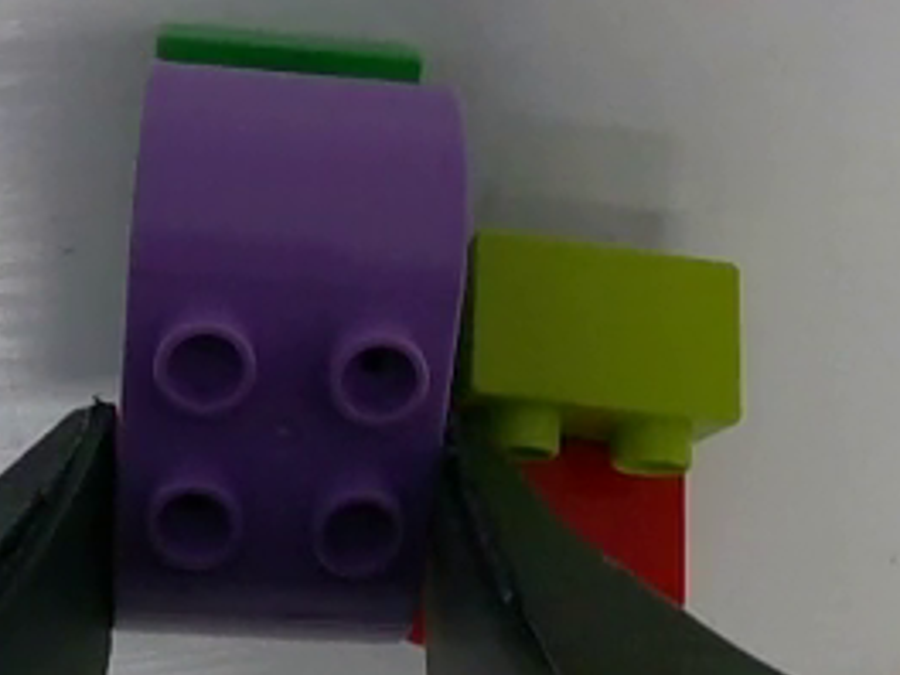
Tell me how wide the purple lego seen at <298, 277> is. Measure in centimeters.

roughly 3.1cm

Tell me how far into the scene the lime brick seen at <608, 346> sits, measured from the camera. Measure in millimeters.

roughly 152mm

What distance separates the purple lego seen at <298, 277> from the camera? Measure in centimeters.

roughly 12.4cm

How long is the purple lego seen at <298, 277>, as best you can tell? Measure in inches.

roughly 2.2in

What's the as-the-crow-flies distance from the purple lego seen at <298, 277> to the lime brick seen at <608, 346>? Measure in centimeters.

roughly 4.5cm

